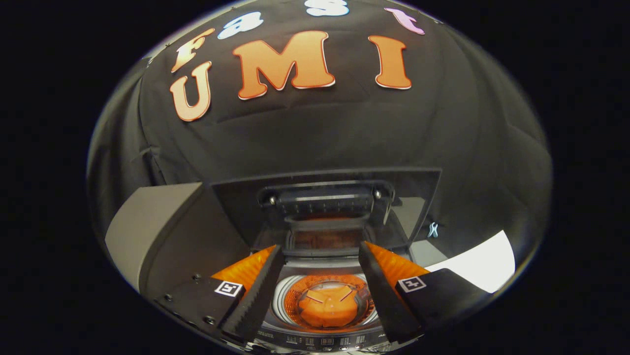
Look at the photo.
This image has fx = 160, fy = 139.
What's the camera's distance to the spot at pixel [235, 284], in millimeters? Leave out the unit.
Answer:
67
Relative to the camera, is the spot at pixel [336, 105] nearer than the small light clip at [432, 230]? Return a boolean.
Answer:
true
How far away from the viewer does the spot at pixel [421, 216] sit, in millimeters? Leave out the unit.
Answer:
260
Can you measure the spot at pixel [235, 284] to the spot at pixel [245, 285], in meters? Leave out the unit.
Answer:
0.011
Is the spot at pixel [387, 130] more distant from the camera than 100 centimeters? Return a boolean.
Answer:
false
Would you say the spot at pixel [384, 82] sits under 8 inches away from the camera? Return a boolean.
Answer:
false
